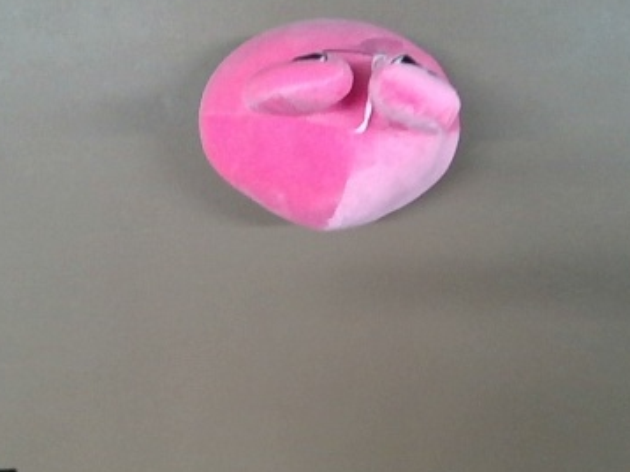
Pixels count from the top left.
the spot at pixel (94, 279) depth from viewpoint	0.582 m
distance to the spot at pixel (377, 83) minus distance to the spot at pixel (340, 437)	-0.234 m
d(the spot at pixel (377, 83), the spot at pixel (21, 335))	0.402 m
